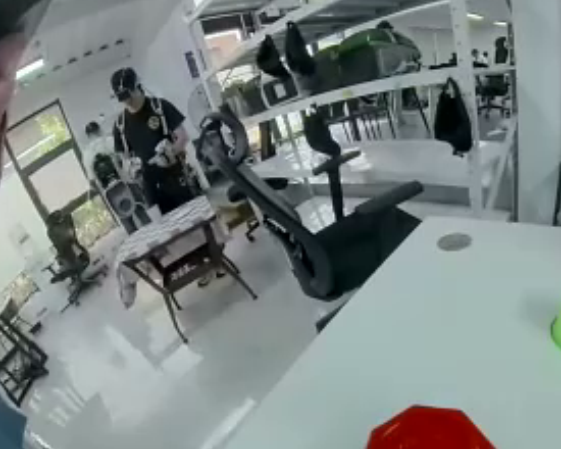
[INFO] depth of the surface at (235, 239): 3429 millimeters
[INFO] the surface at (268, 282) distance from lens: 2325 millimeters
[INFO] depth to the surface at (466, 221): 494 millimeters
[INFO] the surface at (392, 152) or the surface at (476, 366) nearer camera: the surface at (476, 366)
